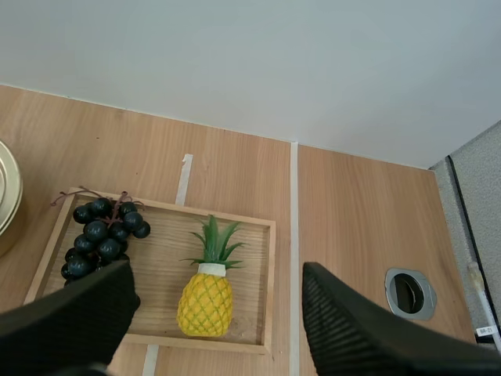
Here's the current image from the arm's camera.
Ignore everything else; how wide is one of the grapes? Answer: 2.2 cm
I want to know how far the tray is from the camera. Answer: 41.0 cm
